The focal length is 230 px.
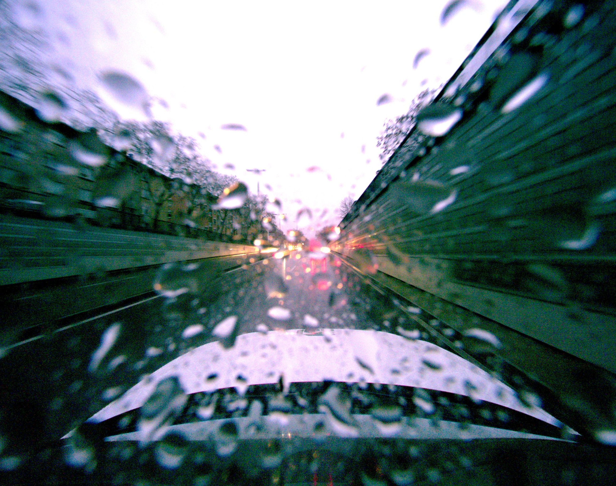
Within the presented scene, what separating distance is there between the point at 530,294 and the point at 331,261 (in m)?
21.4

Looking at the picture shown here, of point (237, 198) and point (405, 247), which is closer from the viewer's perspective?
point (405, 247)

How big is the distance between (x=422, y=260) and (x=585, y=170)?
12.7 feet

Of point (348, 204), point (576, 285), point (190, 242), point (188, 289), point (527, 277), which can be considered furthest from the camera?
point (348, 204)

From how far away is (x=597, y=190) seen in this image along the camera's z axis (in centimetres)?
231

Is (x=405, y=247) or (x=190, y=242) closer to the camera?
(x=405, y=247)

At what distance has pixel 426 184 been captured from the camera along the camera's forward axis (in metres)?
5.75

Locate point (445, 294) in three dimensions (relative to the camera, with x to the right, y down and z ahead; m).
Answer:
(2.91, 1.14, 5.03)

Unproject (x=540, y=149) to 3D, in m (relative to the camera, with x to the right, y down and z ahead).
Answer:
(2.86, -1.14, 2.89)

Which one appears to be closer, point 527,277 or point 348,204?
point 527,277

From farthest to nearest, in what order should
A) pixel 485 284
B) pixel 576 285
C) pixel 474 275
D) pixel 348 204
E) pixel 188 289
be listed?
pixel 348 204, pixel 188 289, pixel 474 275, pixel 485 284, pixel 576 285

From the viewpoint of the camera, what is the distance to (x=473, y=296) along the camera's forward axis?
13.6 feet

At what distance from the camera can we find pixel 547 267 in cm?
285

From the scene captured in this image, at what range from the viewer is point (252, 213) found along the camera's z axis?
56488 mm

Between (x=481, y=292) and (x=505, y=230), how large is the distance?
1.12 m

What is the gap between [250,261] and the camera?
17.2 metres

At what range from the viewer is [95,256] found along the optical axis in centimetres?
1468

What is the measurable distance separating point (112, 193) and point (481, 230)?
4182cm

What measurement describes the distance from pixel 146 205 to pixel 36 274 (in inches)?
1219

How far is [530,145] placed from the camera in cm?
302

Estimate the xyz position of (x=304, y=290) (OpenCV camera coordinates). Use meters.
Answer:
(-0.26, 1.53, 7.38)

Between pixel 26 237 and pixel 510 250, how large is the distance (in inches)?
729

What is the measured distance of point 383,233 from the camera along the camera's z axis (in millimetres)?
9537
